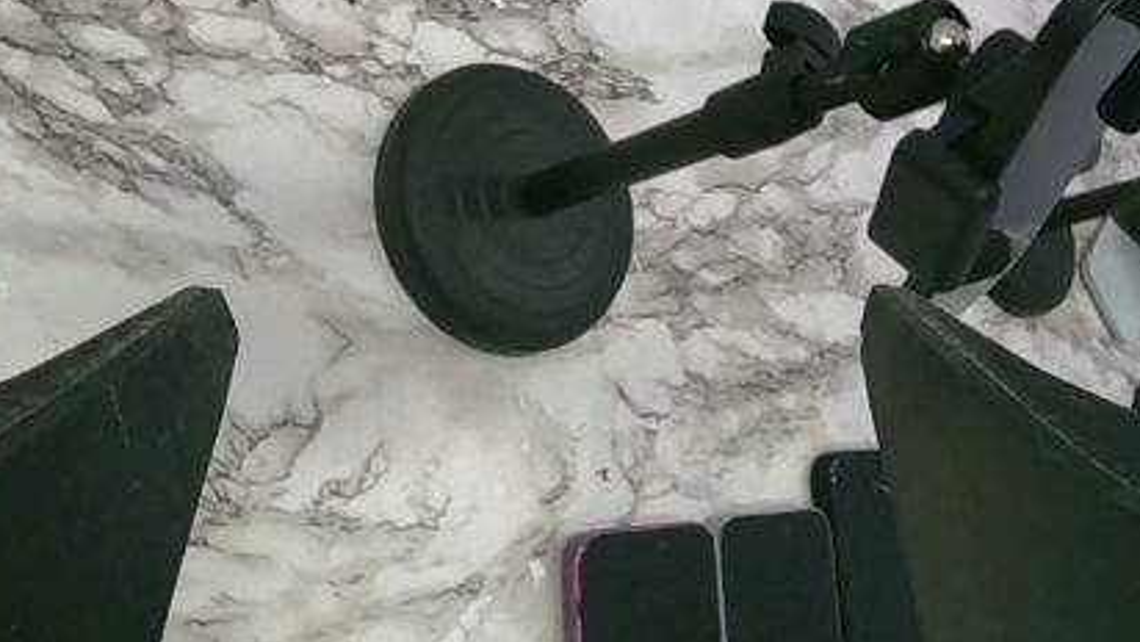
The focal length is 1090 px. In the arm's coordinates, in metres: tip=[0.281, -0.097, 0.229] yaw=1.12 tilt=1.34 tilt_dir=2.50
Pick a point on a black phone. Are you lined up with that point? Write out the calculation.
Black phone: pixel (646, 590)
Where the gripper would land, going straight down: (87, 468)
Offset right in the picture ~ 0.202 m
Offset up in the picture ~ -0.029 m
Picture right, in the arm's axes = (cos(yaw), sin(yaw)) = (cos(1.12), sin(1.12)) = (0.436, 0.900)
Picture up, in the arm's axes = (-sin(yaw), cos(yaw)) = (-0.900, 0.436)
Move = offset right * picture right + offset up * picture up = 0.202 * (0.436, 0.900) + (-0.029) * (-0.900, 0.436) = (0.114, 0.169) m
Target = tip + move = (0.281, -0.097) + (0.114, 0.169) = (0.395, 0.072) m
Distance to move = sqrt(0.114**2 + 0.169**2) = 0.204 m
Lined up (within 0.02 m)? 0.204 >= 0.02, so no
